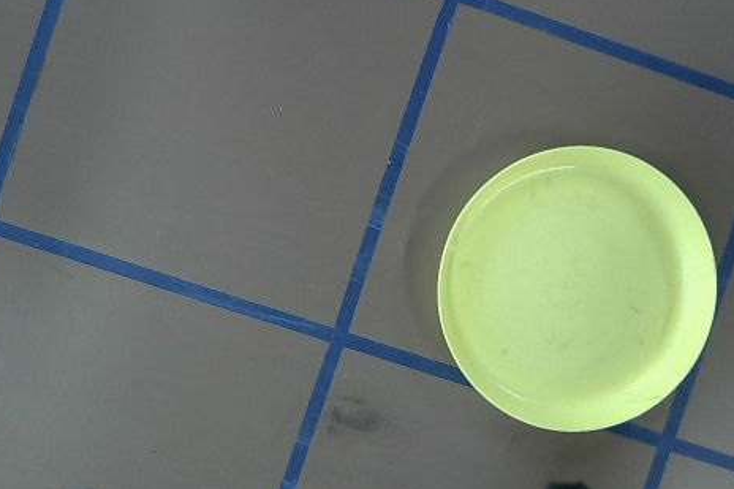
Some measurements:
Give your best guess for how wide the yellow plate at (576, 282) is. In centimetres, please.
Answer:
~18.2 cm.
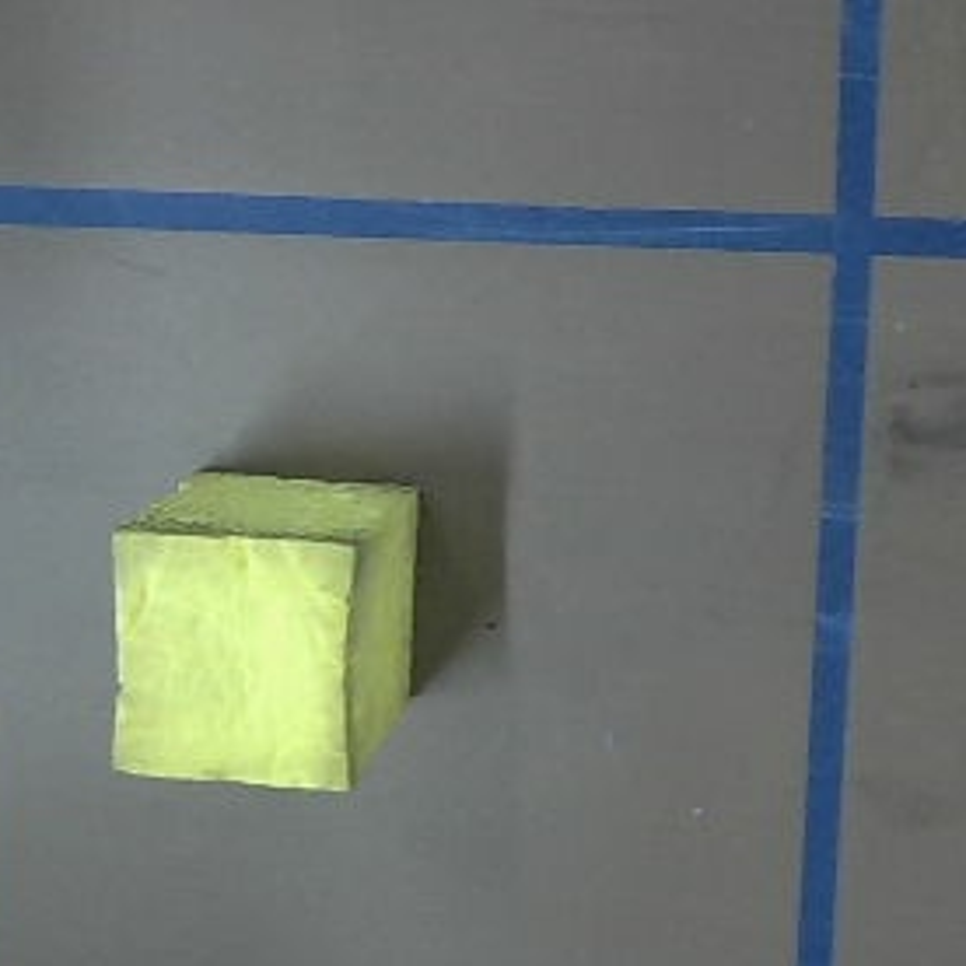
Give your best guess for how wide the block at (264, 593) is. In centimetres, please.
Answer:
~7.7 cm.
